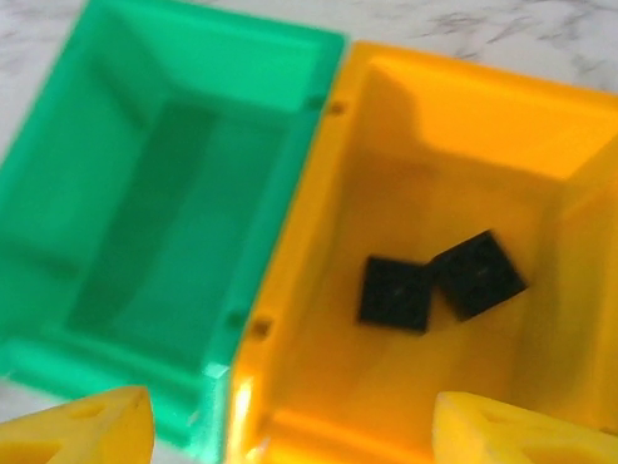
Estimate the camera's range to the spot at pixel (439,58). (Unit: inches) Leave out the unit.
7.8
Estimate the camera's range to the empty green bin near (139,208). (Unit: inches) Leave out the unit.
10.5
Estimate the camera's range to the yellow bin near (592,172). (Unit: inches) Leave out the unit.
8.2
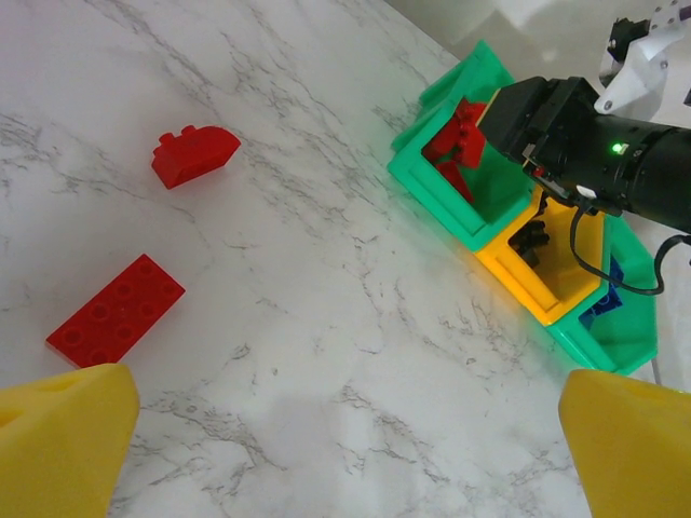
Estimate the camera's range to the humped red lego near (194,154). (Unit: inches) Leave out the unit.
10.1
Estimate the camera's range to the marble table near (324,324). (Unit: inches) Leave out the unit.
12.3
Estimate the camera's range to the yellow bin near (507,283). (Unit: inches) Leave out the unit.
16.3
